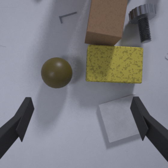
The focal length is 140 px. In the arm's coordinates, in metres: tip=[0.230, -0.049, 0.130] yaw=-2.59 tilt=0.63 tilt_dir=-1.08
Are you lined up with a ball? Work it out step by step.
Ball: at (56, 72)
Spot straight below the gripper: (79, 92)
Gap right in the image ≈ -0.037 m
Gap up in the image ≈ 0.035 m
Image right, in the arm's axes = (cos(yaw), sin(yaw)) = (cos(-2.59), sin(-2.59)) = (-0.852, -0.524)
Image up, in the arm's axes = (-sin(yaw), cos(yaw)) = (0.524, -0.852)
Move = gap right × image right + gap up × image up = -0.037 × (-0.852, -0.524) + 0.035 × (0.524, -0.852) = (0.050, -0.010) m
Goal = tip + move = (0.230, -0.049) + (0.050, -0.010) = (0.280, -0.059) m
Length of the move = √(0.050² + (-0.010)²) = 0.051 m
Lined up (within 0.02 m)? 0.051 ≥ 0.02, so no
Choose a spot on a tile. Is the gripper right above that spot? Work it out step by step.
Tile: at (119, 118)
Spot straight below the gripper: (79, 92)
Gap right in the image ≈ 0.081 m
Gap up in the image ≈ -0.054 m
Image right, in the arm's axes = (cos(yaw), sin(yaw)) = (cos(-2.59), sin(-2.59)) = (-0.852, -0.524)
Image up, in the arm's axes = (-sin(yaw), cos(yaw)) = (0.524, -0.852)
Move = gap right × image right + gap up × image up = 0.081 × (-0.852, -0.524) + (-0.054) × (0.524, -0.852) = (-0.097, 0.004) m
Goal = tip + move = (0.230, -0.049) + (-0.097, 0.004) = (0.133, -0.045) m
Length of the move = √((-0.097)² + 0.004²) = 0.097 m
Lined up (within 0.02 m)? 0.097 ≥ 0.02, so no
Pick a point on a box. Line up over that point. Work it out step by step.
Box: at (106, 22)
Spot straight below the gripper: (79, 92)
Gap right in the image ≈ 0.042 m
Gap up in the image ≈ 0.115 m
Image right, in the arm's axes = (cos(yaw), sin(yaw)) = (cos(-2.59), sin(-2.59)) = (-0.852, -0.524)
Image up, in the arm's axes = (-sin(yaw), cos(yaw)) = (0.524, -0.852)
Move = gap right × image right + gap up × image up = 0.042 × (-0.852, -0.524) + 0.115 × (0.524, -0.852) = (0.024, -0.120) m
Goal = tip + move = (0.230, -0.049) + (0.024, -0.120) = (0.254, -0.169) m
Length of the move = √(0.024² + (-0.120)²) = 0.122 m
Lined up already (within 0.02 m)? 0.122 ≥ 0.02, so no
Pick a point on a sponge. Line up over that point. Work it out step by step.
Sponge: at (114, 64)
Spot straight below the gripper: (79, 92)
Gap right in the image ≈ 0.065 m
Gap up in the image ≈ 0.053 m
Image right, in the arm's axes = (cos(yaw), sin(yaw)) = (cos(-2.59), sin(-2.59)) = (-0.852, -0.524)
Image up, in the arm's axes = (-sin(yaw), cos(yaw)) = (0.524, -0.852)
Move = gap right × image right + gap up × image up = 0.065 × (-0.852, -0.524) + 0.053 × (0.524, -0.852) = (-0.028, -0.079) m
Goal = tip + move = (0.230, -0.049) + (-0.028, -0.079) = (0.202, -0.128) m
Length of the move = √((-0.028)² + (-0.079)²) = 0.084 m
Lined up already (within 0.02 m)? 0.084 ≥ 0.02, so no
